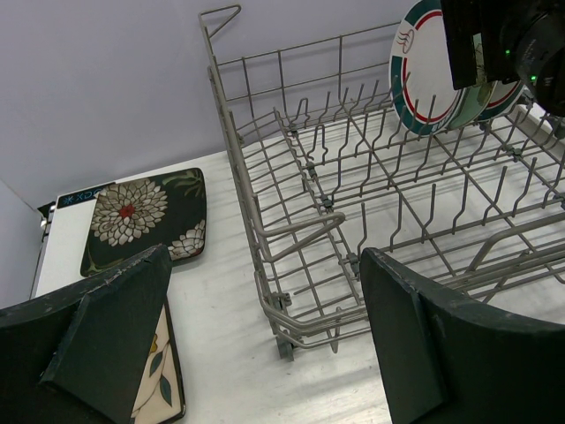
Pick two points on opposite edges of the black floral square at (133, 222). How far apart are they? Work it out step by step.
Physical size ≈ 19.4 cm
Endpoints: (90, 230), (206, 211)
Size in pixels = √((206 − 90)² + (230 − 211)²) = 118 px
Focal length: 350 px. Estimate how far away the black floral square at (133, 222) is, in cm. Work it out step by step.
Distance from the camera = focal length × physical size / size in pixels = 350 × 19.4 / 118 = 57.5 cm
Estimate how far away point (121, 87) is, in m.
0.547
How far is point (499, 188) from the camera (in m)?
0.499
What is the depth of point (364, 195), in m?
0.548
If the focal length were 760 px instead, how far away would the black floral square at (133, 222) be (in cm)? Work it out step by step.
Distance from the camera = focal length × physical size / size in pixels = 760 × 19.4 / 118 = 124.9 cm
